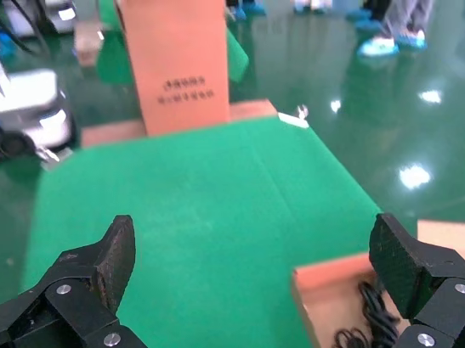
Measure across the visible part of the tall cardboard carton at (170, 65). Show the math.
Real size ≈ 41.3 cm
Edges: (131, 68), (227, 62)
Size in the image = √((227 - 131)² + (68 - 62)²) = 96 px
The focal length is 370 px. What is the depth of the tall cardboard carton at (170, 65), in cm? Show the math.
Distance = focal length × real size / size in the image = 370 × 41.3 / 96 = 159.2 cm
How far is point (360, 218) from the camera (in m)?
0.64
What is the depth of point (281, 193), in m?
0.70
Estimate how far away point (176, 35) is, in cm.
151.3
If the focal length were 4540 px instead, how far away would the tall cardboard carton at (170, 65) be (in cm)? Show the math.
Distance = focal length × real size / size in the image = 4540 × 41.3 / 96 = 1953.1 cm
